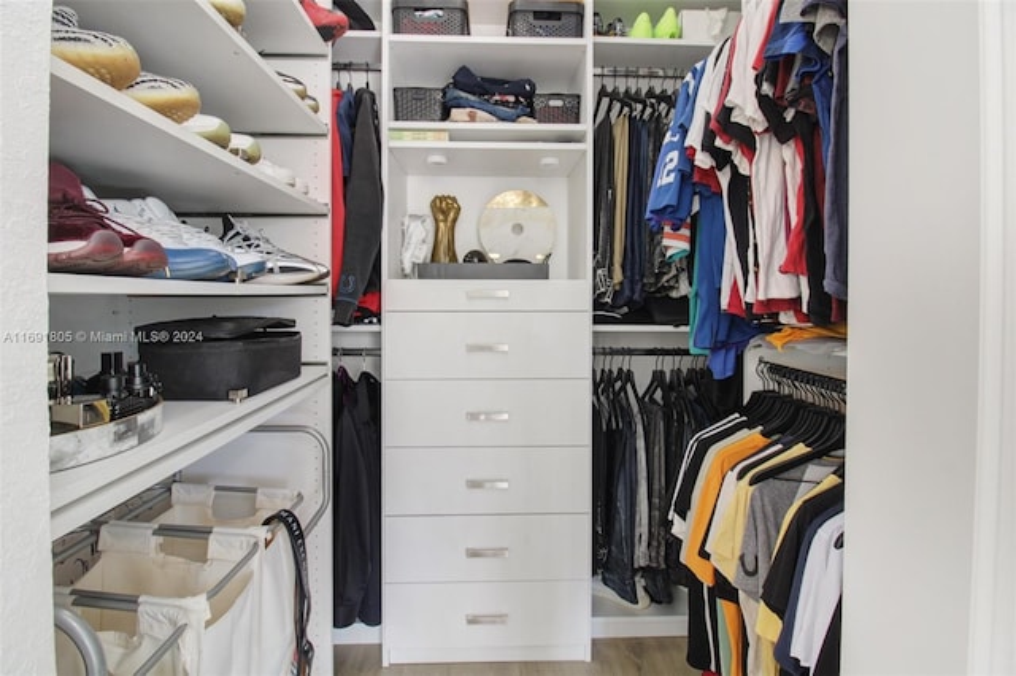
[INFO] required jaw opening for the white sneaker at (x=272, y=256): 10cm
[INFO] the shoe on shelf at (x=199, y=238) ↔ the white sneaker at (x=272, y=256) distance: 26cm
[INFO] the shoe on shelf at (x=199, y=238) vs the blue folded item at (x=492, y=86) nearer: the shoe on shelf
